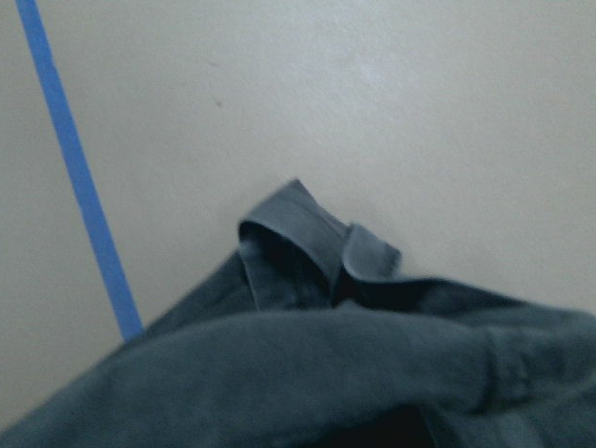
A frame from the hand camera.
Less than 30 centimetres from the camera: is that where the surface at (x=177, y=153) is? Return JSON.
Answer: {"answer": true}
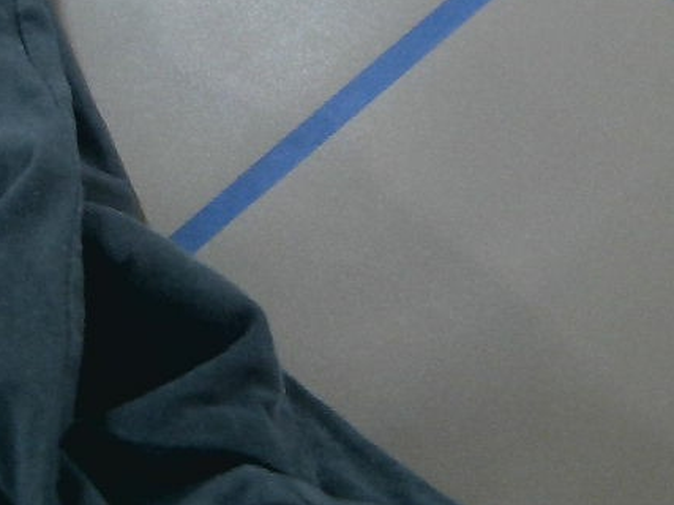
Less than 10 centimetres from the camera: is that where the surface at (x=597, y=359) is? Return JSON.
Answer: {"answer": false}
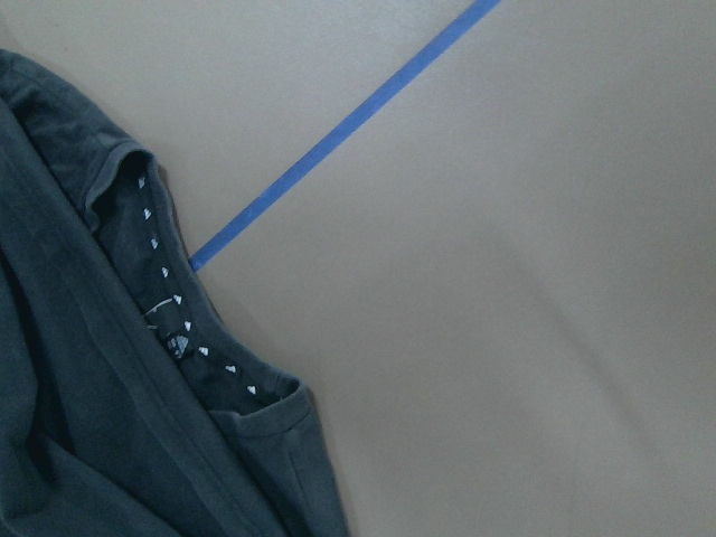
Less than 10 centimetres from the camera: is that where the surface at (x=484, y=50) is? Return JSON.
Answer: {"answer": false}
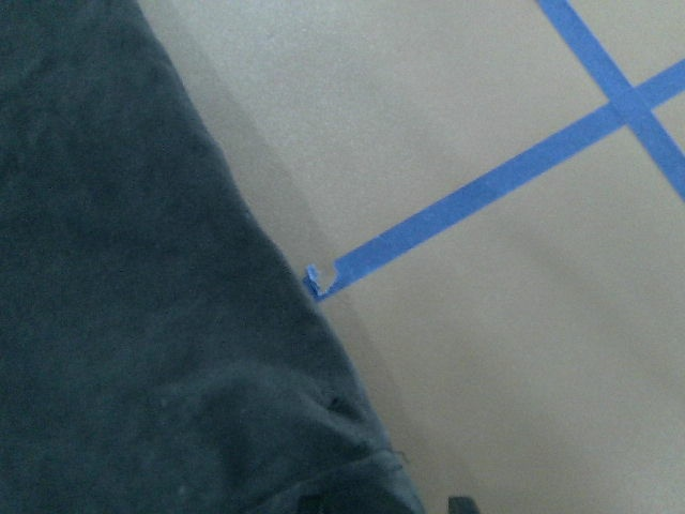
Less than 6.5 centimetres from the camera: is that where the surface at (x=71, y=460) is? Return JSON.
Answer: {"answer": false}
